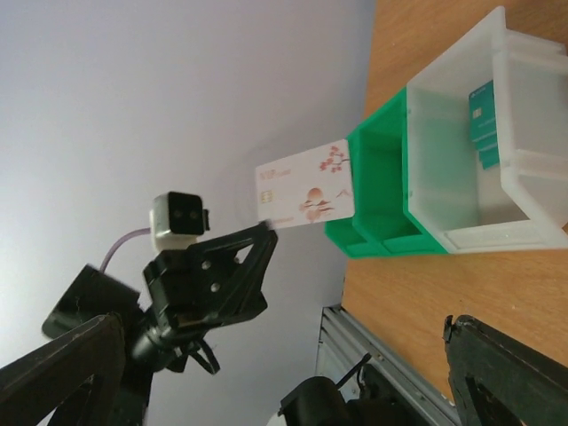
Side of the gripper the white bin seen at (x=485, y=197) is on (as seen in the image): right
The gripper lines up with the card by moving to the right.
